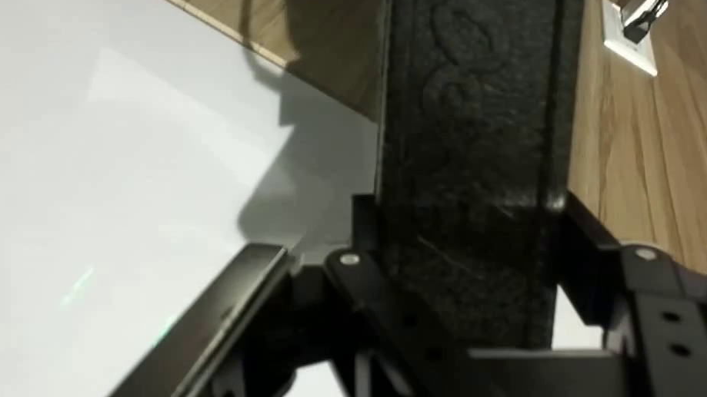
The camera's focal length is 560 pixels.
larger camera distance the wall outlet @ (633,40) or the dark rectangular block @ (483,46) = wall outlet
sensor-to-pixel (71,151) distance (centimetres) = 30.4
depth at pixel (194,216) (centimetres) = 31.5
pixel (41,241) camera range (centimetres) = 27.2
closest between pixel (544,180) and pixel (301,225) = pixel (544,180)
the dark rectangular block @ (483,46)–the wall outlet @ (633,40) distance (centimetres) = 70.0
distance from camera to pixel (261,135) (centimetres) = 36.9
